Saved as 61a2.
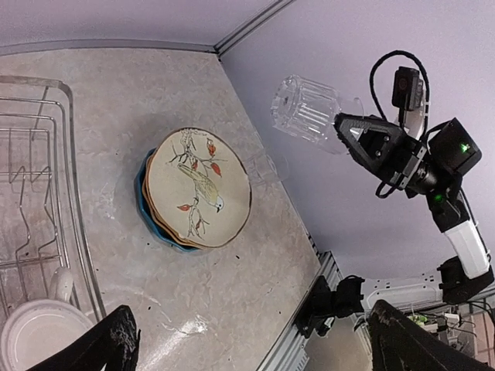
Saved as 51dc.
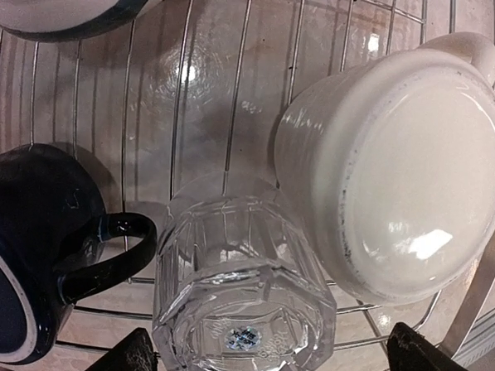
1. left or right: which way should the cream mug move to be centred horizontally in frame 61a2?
Right.
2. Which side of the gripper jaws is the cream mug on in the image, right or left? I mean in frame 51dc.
Right.
